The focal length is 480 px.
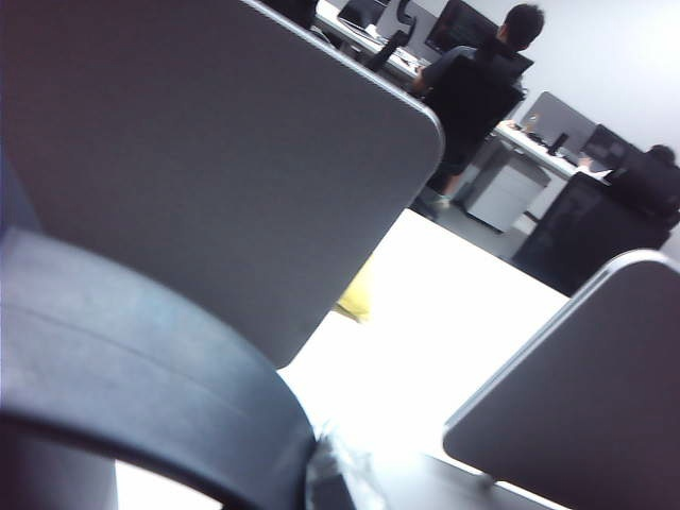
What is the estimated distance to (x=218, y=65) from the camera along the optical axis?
364 mm

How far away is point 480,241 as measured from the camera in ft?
12.21

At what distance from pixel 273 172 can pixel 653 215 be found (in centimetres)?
183.4

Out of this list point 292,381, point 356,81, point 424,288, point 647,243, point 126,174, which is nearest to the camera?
point 356,81

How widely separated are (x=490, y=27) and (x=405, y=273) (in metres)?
2.96

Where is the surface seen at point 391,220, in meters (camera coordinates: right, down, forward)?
(0.040, -0.029, 0.423)

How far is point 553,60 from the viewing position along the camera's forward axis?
4.05m

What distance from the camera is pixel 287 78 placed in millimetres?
366

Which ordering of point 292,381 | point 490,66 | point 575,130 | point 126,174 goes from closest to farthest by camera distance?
point 126,174, point 292,381, point 490,66, point 575,130

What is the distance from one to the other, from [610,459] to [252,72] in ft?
1.86

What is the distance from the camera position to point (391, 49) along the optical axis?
91.15 inches

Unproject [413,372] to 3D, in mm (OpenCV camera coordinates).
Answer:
(99, 174, 708)

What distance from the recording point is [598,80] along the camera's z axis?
3.98m

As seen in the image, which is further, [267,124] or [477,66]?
[477,66]

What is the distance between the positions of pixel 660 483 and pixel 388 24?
3.49 metres

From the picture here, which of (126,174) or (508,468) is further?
(508,468)

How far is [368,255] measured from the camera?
17.41 inches

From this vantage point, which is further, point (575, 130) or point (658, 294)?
point (575, 130)

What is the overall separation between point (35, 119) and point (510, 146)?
3691mm

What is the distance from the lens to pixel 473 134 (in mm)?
2917

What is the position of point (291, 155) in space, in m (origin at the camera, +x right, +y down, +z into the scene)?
(-0.045, -0.080, 0.397)

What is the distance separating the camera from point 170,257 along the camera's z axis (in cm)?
45.4

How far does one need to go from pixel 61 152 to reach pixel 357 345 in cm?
43.6
